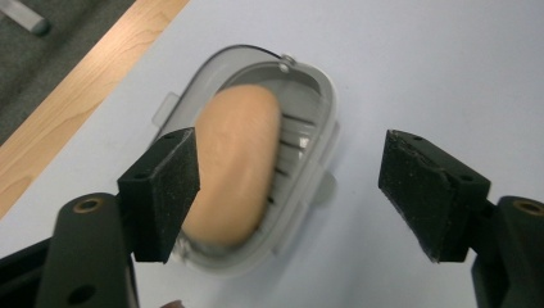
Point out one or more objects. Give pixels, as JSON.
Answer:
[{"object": "grey plastic soap dish", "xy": [317, 164]}]

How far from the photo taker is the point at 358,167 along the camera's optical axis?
0.20m

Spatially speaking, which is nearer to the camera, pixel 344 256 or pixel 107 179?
pixel 344 256

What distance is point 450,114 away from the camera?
0.660ft

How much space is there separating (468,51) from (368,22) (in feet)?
0.26

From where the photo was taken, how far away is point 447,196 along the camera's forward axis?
7.5cm

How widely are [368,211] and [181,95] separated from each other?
0.16 meters

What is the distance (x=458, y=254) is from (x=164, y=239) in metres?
0.08

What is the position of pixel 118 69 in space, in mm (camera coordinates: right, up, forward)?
(-138, 76, 249)

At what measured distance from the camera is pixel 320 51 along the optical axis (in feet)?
0.72

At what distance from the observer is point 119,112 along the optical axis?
21.8 centimetres

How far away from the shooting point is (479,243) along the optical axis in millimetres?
73

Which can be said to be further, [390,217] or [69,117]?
[69,117]

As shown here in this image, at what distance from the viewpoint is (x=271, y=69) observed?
0.19 metres

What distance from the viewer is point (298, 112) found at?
0.612 ft

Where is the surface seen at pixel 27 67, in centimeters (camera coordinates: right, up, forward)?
(-89.5, 31.8, 101.2)

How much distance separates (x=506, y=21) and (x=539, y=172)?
0.12m
